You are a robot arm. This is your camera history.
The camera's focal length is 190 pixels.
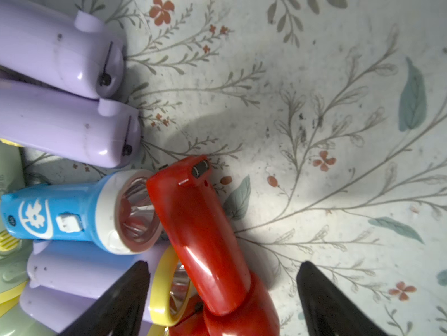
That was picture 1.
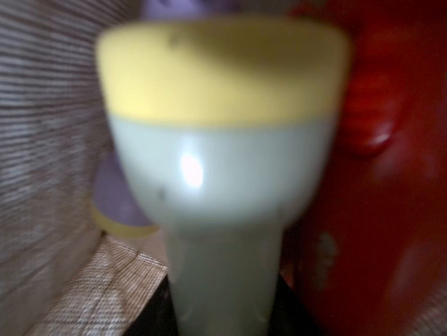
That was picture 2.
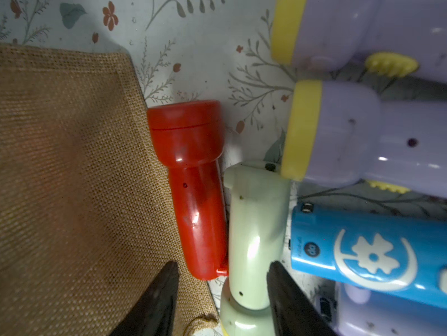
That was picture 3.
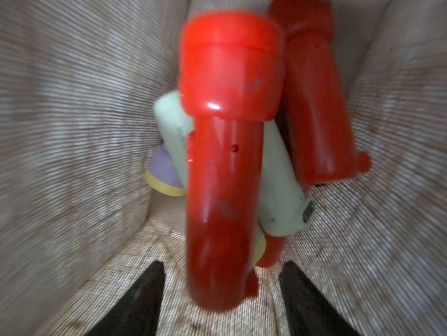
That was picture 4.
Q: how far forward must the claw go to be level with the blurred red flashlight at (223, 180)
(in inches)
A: 0.4 inches
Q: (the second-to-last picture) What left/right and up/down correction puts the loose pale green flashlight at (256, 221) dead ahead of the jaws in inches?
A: Right: 0.7 inches, up: 0.5 inches
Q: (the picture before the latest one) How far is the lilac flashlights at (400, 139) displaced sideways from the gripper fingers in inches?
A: Right: 2.5 inches
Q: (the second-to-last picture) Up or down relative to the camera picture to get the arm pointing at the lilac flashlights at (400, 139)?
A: Up
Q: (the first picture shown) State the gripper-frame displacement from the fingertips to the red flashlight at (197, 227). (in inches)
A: Left: 0.6 inches, up: 0.5 inches, forward: 0.6 inches
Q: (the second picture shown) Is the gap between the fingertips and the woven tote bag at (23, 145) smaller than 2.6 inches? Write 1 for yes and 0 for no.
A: 0
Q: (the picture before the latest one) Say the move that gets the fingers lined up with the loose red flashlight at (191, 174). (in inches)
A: Left: 0.8 inches, up: 1.3 inches
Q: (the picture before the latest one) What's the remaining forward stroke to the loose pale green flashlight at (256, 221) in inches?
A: 0.8 inches
